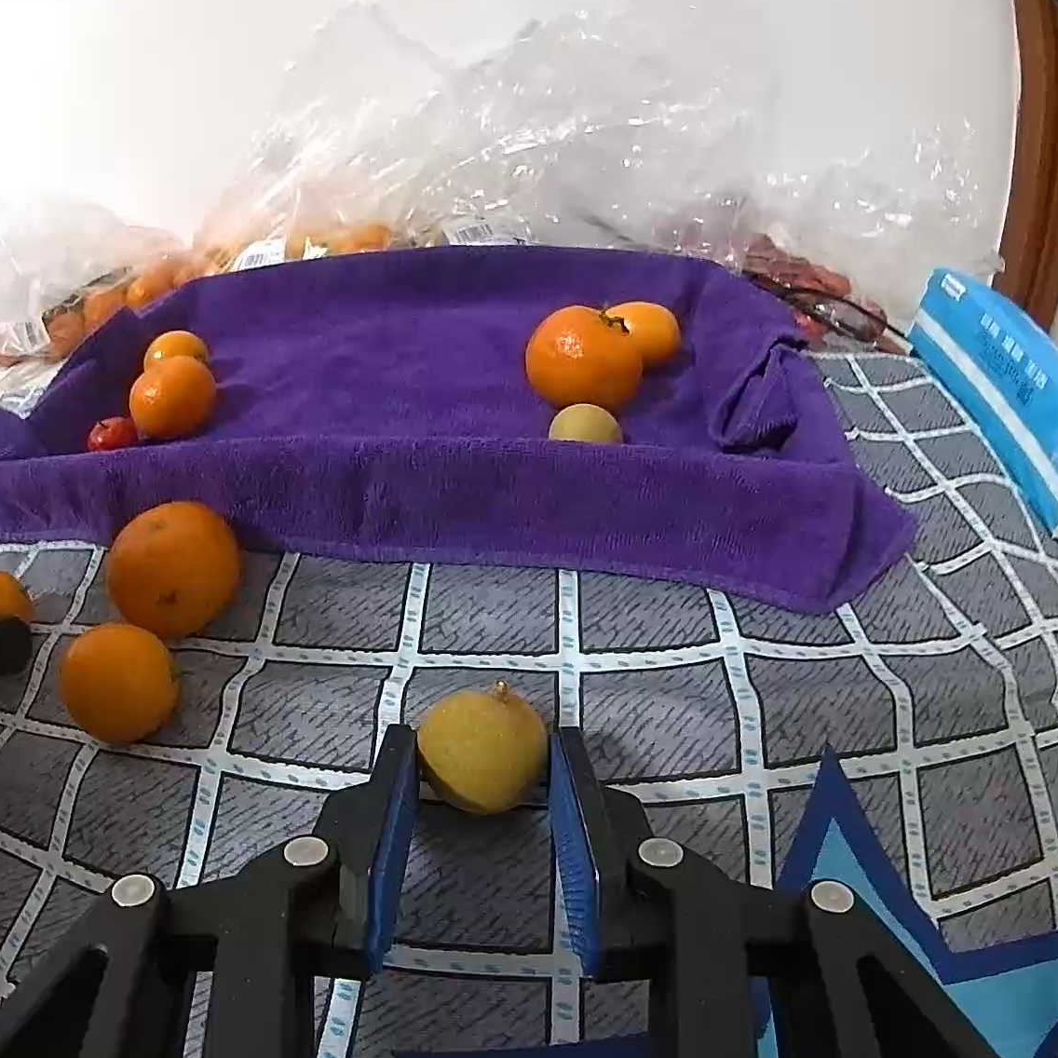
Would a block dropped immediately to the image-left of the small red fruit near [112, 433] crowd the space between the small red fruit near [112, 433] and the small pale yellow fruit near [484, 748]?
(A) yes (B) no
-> (B) no
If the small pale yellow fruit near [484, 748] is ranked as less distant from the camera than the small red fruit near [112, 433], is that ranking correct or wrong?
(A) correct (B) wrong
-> (A) correct
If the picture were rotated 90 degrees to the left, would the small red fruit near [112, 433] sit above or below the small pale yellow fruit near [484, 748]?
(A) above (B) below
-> (B) below
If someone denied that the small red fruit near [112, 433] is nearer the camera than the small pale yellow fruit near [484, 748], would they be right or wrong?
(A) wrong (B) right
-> (B) right
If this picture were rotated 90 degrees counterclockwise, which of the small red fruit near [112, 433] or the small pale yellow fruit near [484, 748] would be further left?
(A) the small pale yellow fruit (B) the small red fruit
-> (B) the small red fruit
